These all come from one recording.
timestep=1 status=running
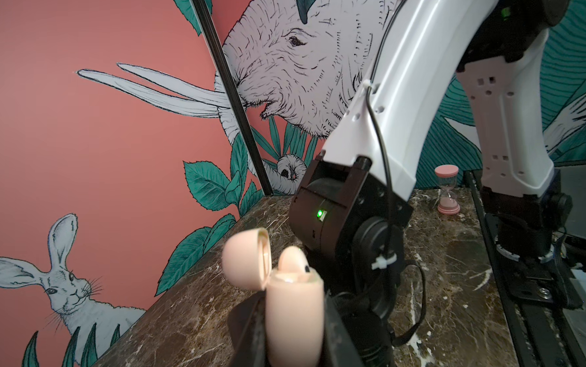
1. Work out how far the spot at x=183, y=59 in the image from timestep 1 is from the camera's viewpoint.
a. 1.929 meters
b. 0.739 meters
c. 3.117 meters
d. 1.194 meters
b
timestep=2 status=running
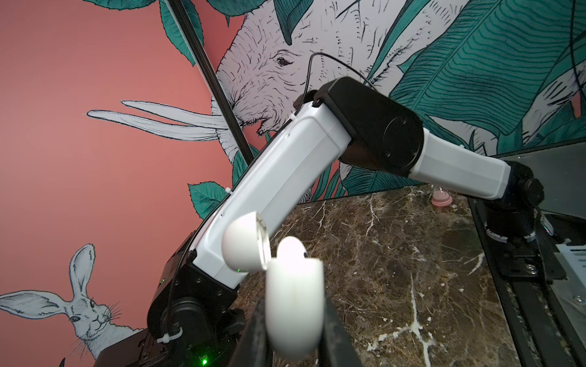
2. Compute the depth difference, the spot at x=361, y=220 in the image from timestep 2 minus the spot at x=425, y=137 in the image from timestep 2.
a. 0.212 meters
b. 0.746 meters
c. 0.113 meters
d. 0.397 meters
d
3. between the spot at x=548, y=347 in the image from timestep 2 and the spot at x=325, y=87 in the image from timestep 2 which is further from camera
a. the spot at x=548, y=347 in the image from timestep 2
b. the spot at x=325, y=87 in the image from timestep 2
a
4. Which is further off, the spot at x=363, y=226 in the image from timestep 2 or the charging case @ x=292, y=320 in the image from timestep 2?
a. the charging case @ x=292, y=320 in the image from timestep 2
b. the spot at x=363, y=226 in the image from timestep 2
b
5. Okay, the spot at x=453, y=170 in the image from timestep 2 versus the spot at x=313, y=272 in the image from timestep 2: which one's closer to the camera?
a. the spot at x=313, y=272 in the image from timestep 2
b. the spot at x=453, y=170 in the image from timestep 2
a
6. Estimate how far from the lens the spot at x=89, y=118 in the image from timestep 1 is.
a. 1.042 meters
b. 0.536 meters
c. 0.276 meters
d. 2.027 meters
b
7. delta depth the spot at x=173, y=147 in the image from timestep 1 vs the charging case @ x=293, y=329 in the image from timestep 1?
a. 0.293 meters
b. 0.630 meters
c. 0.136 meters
b
